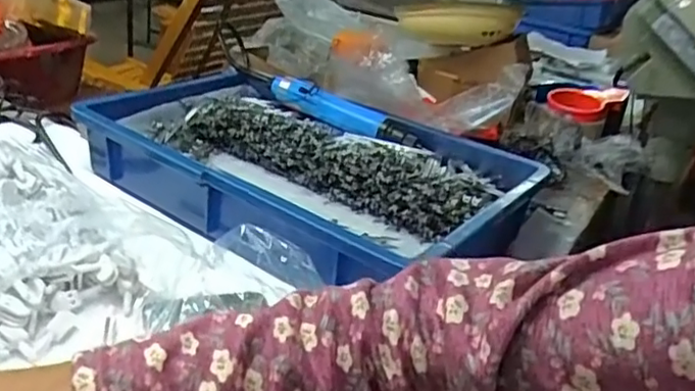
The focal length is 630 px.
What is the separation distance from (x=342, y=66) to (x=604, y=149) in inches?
14.32

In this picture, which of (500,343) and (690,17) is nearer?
(500,343)

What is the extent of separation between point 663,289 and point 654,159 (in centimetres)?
67.4

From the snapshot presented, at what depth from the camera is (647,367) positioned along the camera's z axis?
23.6cm

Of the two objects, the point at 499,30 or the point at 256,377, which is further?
the point at 499,30

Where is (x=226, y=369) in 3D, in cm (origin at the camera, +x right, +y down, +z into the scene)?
(-5.1, 7.2, 26.4)

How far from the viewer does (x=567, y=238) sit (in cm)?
72.6

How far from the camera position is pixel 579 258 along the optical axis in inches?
10.55

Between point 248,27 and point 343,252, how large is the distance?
4.967 ft

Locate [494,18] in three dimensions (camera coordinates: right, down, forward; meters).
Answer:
(0.220, -0.267, 0.962)

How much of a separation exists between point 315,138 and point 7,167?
0.333 m

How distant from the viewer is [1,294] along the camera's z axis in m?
0.443

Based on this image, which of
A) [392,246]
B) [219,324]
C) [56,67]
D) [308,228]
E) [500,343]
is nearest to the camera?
[500,343]

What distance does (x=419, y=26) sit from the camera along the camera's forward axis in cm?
99.7

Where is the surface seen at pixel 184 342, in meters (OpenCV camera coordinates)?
(-0.071, 0.064, 0.271)

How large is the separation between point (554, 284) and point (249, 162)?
1.822 ft

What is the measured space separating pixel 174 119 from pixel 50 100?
0.782 meters

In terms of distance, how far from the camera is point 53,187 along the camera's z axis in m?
0.513

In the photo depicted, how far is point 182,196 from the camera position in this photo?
2.134ft

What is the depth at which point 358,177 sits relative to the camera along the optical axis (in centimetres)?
68.1

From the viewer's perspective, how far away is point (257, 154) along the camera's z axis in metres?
0.769

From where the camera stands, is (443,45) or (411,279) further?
(443,45)

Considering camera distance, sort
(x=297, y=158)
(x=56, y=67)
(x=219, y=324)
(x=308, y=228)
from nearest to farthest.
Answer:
(x=219, y=324) → (x=308, y=228) → (x=297, y=158) → (x=56, y=67)
